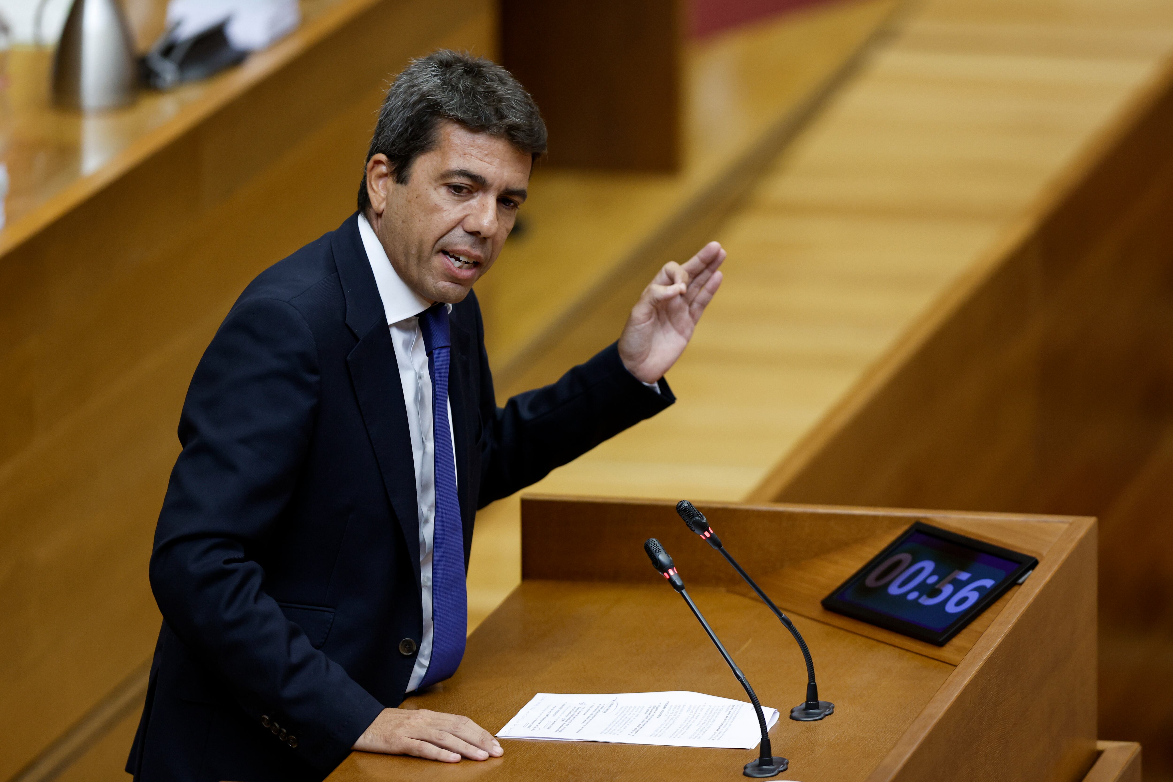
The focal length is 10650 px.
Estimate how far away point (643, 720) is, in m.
10.89
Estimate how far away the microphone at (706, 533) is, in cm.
1089.4
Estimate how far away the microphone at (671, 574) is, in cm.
1074.5
